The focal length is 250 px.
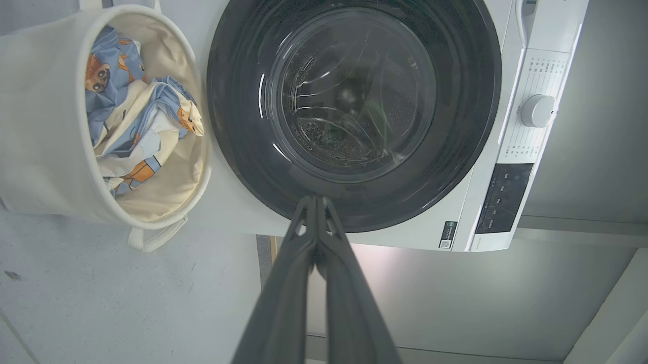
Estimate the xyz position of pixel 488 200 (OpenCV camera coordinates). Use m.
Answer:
(0.344, 0.052, 0.510)

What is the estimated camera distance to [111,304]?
1.692 feet

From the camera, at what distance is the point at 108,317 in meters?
0.507

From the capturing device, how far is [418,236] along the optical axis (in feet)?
1.724

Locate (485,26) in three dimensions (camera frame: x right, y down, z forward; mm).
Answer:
(243, -224, 360)

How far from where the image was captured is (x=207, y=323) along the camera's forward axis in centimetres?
93.0

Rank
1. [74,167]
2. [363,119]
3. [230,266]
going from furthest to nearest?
1. [230,266]
2. [363,119]
3. [74,167]

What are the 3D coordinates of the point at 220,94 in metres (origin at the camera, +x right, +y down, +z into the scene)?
(-0.183, -0.144, 0.434)

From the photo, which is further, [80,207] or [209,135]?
[209,135]

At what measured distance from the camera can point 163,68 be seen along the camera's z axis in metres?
0.424

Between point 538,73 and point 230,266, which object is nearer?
point 538,73

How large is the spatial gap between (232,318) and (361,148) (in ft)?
3.672

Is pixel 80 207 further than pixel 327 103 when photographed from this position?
No

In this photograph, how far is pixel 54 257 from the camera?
39.9cm

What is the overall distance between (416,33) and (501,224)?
0.429m

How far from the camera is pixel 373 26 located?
0.415 metres

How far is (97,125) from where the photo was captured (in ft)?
0.902

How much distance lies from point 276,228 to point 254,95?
0.960 feet

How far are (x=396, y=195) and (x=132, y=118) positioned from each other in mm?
426

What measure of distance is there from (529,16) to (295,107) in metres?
0.425

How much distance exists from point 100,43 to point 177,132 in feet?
0.482

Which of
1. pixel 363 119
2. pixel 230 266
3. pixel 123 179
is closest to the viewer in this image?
pixel 123 179

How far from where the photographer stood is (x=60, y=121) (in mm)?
243
